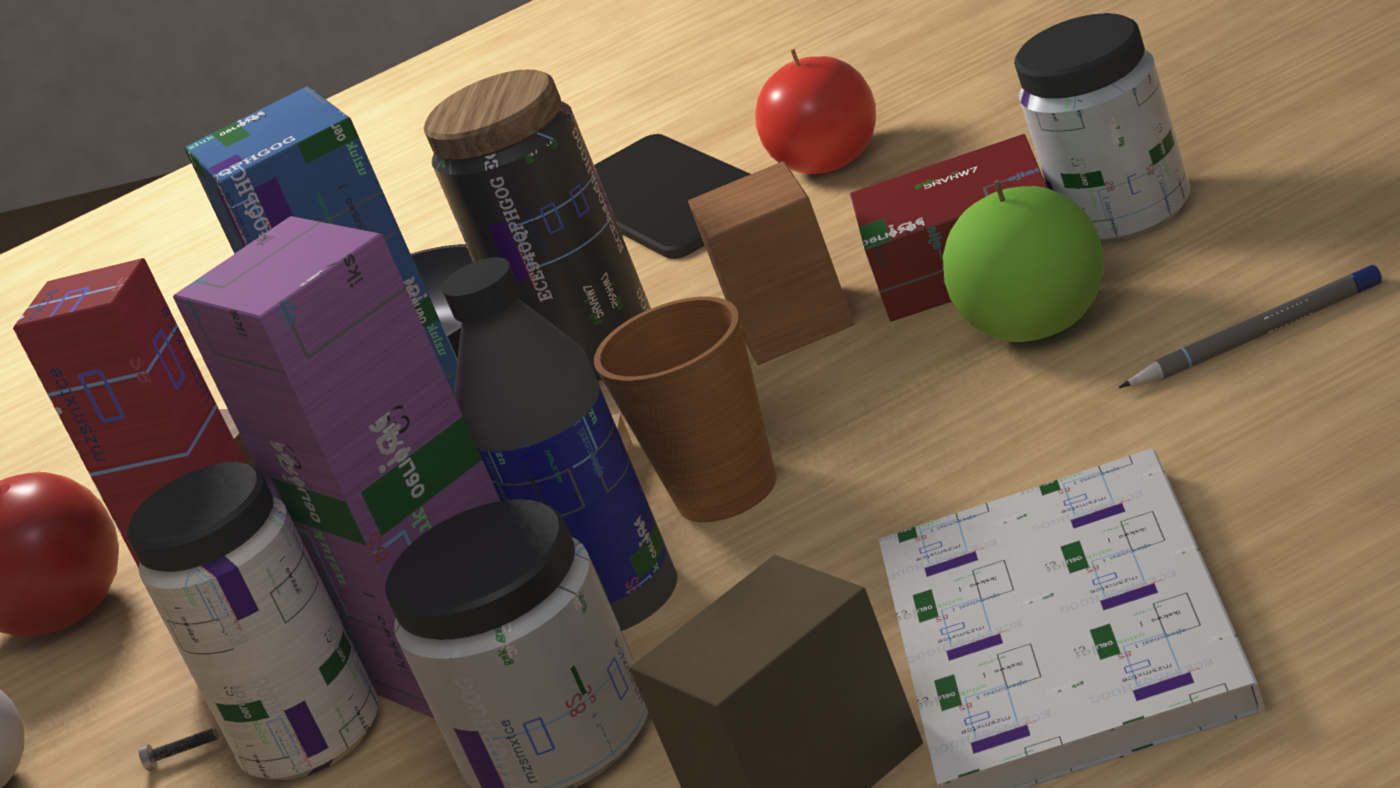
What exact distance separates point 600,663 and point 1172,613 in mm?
224

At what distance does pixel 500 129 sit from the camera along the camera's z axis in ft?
4.41

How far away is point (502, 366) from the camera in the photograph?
1.15 meters

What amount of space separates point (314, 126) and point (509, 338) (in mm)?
204

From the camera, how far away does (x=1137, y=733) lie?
1009 mm

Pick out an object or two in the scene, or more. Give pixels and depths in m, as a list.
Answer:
- block (779, 687): 1.008 m
- bottle (554, 435): 1.156 m

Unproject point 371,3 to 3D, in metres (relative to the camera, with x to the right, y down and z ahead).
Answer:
(-0.474, -0.563, 4.003)

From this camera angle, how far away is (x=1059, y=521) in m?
1.13

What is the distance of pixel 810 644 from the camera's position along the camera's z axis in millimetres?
1013

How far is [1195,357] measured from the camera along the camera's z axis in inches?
48.14

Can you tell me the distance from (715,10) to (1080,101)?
21.23 inches

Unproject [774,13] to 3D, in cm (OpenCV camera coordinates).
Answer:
(4.7, -24.3, 177.0)

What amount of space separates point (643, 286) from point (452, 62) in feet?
1.51

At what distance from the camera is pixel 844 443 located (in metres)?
1.27

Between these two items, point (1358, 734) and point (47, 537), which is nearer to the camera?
point (1358, 734)

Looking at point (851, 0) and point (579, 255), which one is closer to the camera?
point (579, 255)

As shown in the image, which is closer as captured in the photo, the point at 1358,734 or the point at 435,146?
the point at 1358,734

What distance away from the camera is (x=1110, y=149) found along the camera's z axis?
1.32 m
